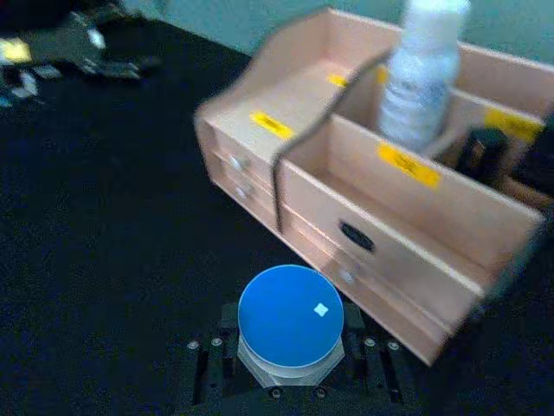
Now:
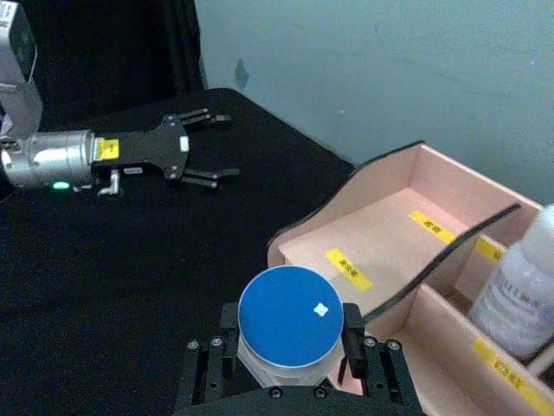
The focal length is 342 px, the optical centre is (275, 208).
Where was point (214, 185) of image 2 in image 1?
[135, 75]
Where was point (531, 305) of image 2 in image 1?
[414, 91]
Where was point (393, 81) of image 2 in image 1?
out of view
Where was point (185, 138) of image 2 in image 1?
[97, 33]
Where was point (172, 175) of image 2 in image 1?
[88, 67]
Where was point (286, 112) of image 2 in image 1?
[213, 30]
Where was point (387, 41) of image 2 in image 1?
out of view
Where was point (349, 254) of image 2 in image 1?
[273, 114]
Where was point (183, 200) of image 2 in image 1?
[117, 120]
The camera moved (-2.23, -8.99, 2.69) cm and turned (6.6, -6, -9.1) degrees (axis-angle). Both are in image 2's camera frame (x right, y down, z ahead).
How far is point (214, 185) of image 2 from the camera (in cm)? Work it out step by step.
Match in image 1: (135, 75)
Lens distortion: small
With the camera's turn undone = (135, 75) rotated by (-6.6, 6, 9.1) degrees = (198, 106)
Disparity in y = 106 - 185 = -79 px
Pixels from centre = 106 - 208 = -102 px
Depth = (focal length · move down - pixels from centre · move ahead) / disparity = (342 · (-8.99) - (-102) · 2.69) / (-79) = (-3074.58 - (-274.38)) / (-79) = -2800.2 / (-79) = 35.4 cm
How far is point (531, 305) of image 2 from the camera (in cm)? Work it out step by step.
Match in image 1: (414, 91)
Lens distortion: small
With the camera's turn undone = (414, 91) rotated by (-6.6, 6, 9.1) degrees = (467, 155)
Disparity in y = 155 - 305 = -150 px
Pixels from centre = 155 - 208 = -53 px
Depth = (focal length · move down - pixels from centre · move ahead) / disparity = (342 · (-8.99) - (-53) · 2.69) / (-150) = (-3074.58 - (-142.57)) / (-150) = -2932.01 / (-150) = 19.5 cm
